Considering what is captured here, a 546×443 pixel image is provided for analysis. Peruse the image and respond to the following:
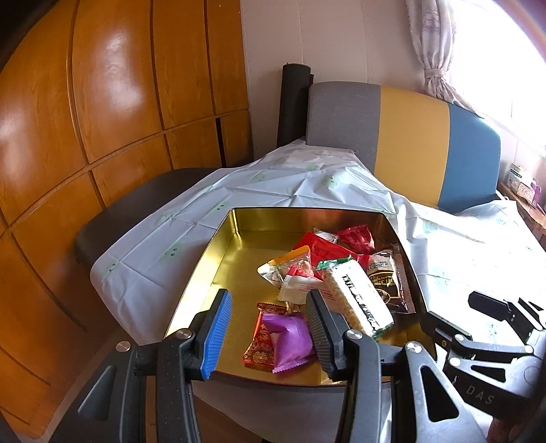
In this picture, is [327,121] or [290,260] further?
[327,121]

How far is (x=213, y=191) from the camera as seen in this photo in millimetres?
554

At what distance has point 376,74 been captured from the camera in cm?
81.3

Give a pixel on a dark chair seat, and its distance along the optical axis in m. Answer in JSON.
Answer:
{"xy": [137, 204], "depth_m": 0.565}

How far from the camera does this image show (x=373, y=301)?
195 millimetres

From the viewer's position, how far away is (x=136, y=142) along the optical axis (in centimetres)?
66.5

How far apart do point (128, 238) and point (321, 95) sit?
1064mm

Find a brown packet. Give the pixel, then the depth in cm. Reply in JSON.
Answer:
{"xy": [386, 279], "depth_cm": 22.1}

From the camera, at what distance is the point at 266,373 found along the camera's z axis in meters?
0.192

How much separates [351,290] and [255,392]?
148 millimetres

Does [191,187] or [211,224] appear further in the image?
[191,187]

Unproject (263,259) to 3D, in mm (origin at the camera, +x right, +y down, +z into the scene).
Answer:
(-8, 35, 331)

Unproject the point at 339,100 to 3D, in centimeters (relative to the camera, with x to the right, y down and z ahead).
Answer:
(36.0, -69.4, 84.5)

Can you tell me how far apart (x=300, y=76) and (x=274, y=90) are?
0.285 metres

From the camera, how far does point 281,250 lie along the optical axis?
0.345 meters

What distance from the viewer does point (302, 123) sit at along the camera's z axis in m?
1.048

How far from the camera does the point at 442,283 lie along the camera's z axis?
0.250 m

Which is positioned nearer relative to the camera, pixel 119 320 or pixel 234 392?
pixel 234 392

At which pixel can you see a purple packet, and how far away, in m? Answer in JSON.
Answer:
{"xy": [290, 337], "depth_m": 0.186}

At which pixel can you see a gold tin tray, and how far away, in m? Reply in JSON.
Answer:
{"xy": [218, 259], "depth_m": 0.326}

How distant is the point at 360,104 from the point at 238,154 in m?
0.846
